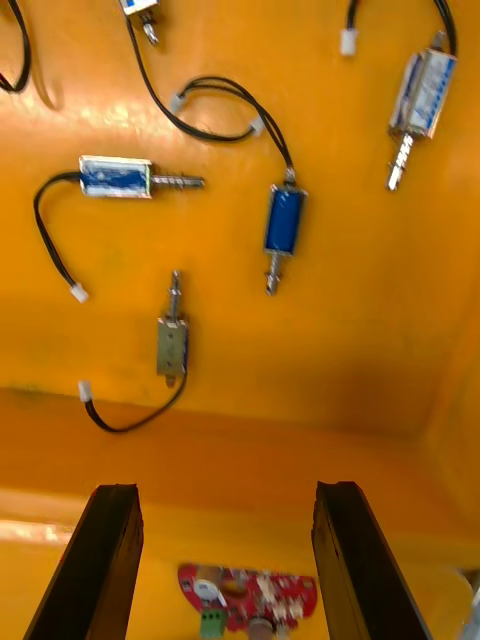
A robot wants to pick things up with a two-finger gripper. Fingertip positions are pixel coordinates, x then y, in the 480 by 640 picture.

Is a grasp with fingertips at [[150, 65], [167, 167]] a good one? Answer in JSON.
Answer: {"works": false, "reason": "slips"}

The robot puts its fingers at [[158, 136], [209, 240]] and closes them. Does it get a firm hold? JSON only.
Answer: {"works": false, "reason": "slips"}

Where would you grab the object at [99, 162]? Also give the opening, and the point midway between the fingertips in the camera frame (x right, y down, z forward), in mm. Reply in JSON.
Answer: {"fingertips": [[98, 129], [123, 222]], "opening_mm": 41, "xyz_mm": [-54, -61, 179]}

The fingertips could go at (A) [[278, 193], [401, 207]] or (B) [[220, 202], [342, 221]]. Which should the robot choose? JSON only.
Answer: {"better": "B", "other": "finger_hits_object"}

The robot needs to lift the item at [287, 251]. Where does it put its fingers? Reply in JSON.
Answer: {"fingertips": [[241, 220], [318, 231]]}

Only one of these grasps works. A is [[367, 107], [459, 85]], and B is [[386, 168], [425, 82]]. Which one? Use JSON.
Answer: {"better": "A", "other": "too_narrow"}

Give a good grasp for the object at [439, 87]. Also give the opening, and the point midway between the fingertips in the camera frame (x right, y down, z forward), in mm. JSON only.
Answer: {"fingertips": [[365, 116], [445, 137]], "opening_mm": 37, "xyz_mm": [77, -80, 170]}

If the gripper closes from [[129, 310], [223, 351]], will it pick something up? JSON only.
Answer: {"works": true}

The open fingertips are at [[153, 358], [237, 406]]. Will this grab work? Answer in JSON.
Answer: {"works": false, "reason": "slips"}

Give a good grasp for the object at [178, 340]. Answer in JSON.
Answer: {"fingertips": [[139, 327], [210, 335]]}

